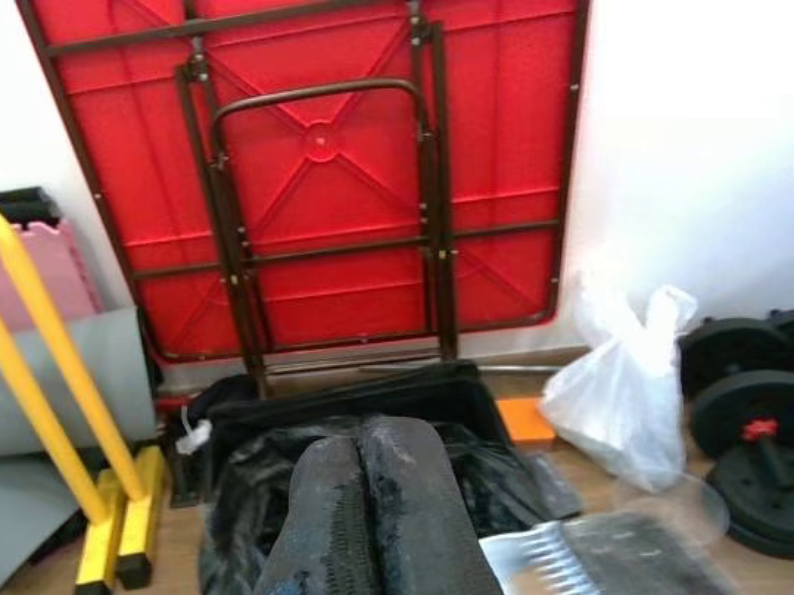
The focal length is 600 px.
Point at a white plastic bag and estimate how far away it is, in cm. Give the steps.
Pixel: (612, 404)
Edges: (608, 470), (627, 306)
Size in the image = √((627 - 608)² + (470 - 306)²) = 165 px
Physical size ≈ 31.8 cm
Distance = focal length · physical size / size in the image = 600 · 31.8 / 165 = 115.6 cm
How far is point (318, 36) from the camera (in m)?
0.956
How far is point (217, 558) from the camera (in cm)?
85.4
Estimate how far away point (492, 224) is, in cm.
114.5
